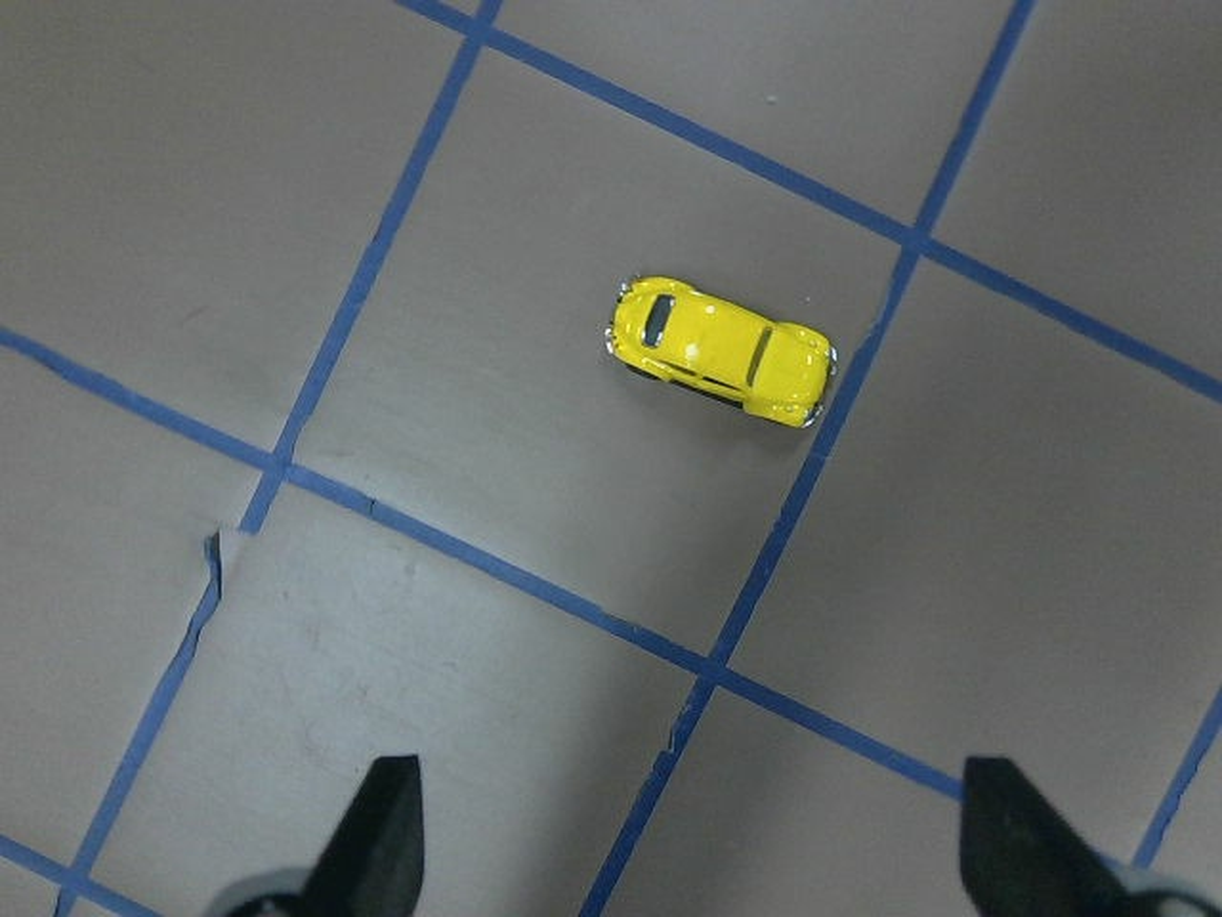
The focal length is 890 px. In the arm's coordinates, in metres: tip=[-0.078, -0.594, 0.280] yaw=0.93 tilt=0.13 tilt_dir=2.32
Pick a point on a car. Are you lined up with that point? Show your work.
Car: pixel (680, 335)
Spot straight below the gripper: (633, 585)
Offset right in the image ≈ 0.023 m
Offset up in the image ≈ 0.120 m
Image right, in the arm's axes = (cos(yaw), sin(yaw)) = (cos(0.93), sin(0.93)) = (0.598, 0.802)
Image up, in the arm's axes = (-sin(yaw), cos(yaw)) = (-0.802, 0.598)
Move = offset right × image right + offset up × image up = 0.023 × (0.598, 0.802) + 0.120 × (-0.802, 0.598) = (-0.082, 0.090) m
Target = tip + move = (-0.078, -0.594) + (-0.082, 0.090) = (-0.160, -0.504) m
Length of the move = √((-0.082)² + 0.090²) = 0.122 m
Lined up (within 0.02 m)? 0.122 ≥ 0.02, so no
